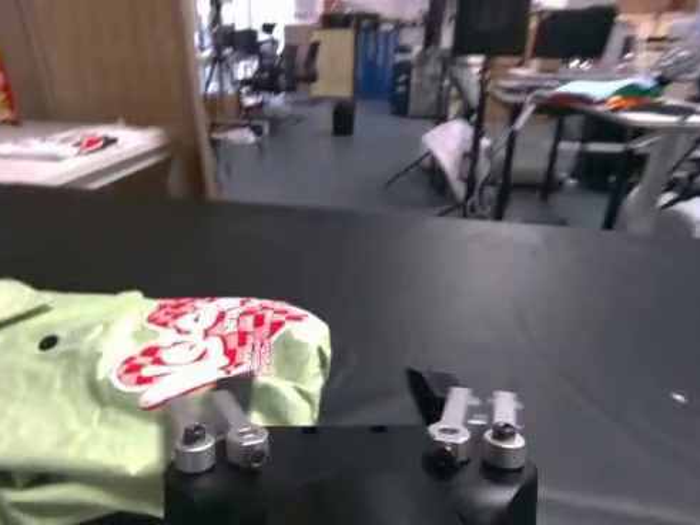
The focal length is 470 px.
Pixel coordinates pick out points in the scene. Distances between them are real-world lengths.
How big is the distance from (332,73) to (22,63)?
6.139 metres

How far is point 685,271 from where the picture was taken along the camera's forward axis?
512 mm

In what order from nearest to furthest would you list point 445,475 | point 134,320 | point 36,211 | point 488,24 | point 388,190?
point 445,475 < point 134,320 < point 36,211 < point 488,24 < point 388,190

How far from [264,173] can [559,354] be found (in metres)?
3.612

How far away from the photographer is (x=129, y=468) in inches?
8.51

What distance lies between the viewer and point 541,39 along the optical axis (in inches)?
138.15

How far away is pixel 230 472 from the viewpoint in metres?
0.139

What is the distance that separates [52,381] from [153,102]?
55.61 inches

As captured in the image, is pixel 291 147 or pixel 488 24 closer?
pixel 488 24

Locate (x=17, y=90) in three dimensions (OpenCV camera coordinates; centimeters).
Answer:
(-108.7, -56.3, 144.7)

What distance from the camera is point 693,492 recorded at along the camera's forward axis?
27.1cm

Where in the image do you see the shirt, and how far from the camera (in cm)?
(66, 387), 25.8 cm

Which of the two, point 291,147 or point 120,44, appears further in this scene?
point 291,147

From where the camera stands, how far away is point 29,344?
0.956 ft

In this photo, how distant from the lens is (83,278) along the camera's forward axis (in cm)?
46.8

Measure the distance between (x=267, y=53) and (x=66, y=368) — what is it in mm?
6539

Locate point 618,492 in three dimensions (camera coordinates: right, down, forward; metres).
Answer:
(0.147, 0.127, 0.268)

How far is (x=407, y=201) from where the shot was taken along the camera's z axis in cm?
318.4
